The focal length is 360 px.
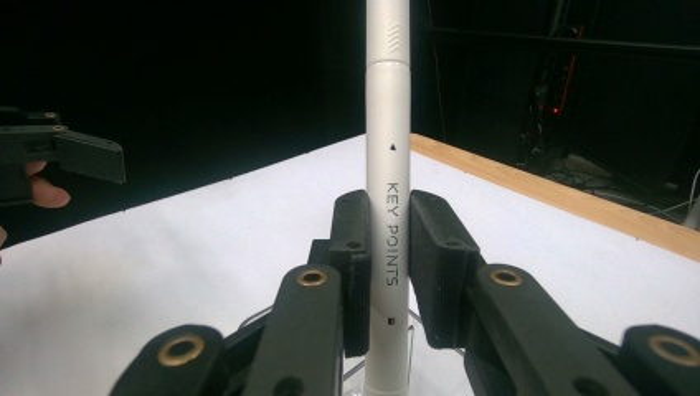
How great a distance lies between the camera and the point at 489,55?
4.951 feet

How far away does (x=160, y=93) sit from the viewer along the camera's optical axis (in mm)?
642

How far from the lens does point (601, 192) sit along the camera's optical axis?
5.670 feet

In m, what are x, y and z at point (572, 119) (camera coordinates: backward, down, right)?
(-1.789, -0.392, 1.116)

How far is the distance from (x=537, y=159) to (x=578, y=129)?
236 millimetres

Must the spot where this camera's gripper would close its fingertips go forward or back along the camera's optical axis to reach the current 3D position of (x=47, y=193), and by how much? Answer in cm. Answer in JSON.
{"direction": "forward", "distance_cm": 11.8}

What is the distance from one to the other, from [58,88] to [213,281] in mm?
472

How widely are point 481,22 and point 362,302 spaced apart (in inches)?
70.29

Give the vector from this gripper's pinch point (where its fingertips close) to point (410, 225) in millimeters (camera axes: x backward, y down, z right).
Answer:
(11, 1, 8)

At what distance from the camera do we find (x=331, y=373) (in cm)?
4.7

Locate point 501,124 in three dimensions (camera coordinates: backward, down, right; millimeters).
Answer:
(-1596, -326, 675)

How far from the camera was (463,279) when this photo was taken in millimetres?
74

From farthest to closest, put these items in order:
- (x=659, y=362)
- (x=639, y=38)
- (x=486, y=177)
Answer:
1. (x=639, y=38)
2. (x=486, y=177)
3. (x=659, y=362)

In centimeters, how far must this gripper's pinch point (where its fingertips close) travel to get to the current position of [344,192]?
33.7

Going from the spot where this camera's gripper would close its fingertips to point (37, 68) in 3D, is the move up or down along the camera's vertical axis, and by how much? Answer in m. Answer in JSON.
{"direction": "up", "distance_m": 0.199}

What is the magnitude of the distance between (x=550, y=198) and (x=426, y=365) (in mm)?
313

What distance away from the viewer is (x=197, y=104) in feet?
2.255

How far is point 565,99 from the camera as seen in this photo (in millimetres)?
1789

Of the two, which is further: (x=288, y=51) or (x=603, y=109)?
(x=603, y=109)

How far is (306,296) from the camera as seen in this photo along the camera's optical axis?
0.063 m

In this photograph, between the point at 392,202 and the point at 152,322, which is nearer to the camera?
the point at 392,202

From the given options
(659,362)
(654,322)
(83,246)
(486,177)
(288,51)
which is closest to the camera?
(659,362)

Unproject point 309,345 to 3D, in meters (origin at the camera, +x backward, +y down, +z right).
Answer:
(-0.052, 0.022, -0.006)

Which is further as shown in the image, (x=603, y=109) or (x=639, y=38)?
(x=603, y=109)

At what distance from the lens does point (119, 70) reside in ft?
1.944

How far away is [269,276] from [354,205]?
24.8 cm

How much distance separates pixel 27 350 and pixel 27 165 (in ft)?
0.454
